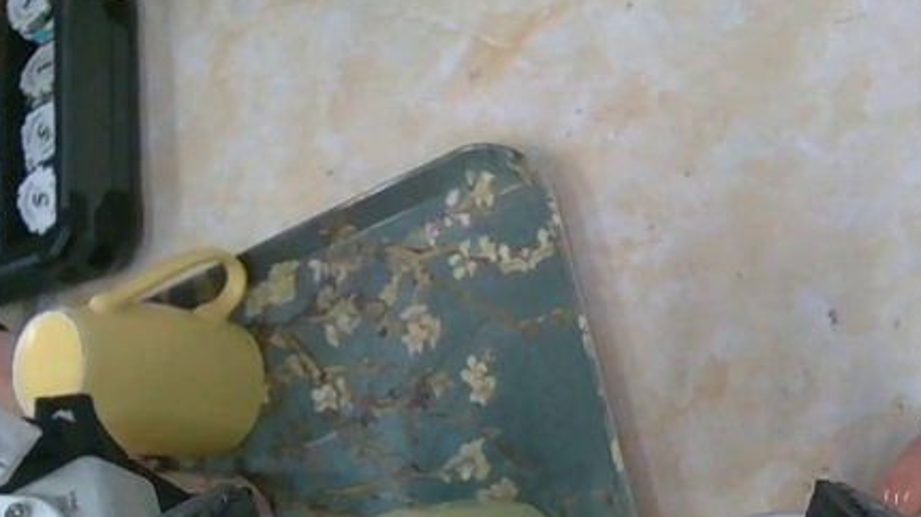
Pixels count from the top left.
Q: To bring the yellow mug to the middle of the view, should the image content be dragged left or right?
Options: right | left
A: right
Q: Sideways bump of the yellow mug with the gripper: leading edge is right or left, camera view?
Options: left | right
A: left
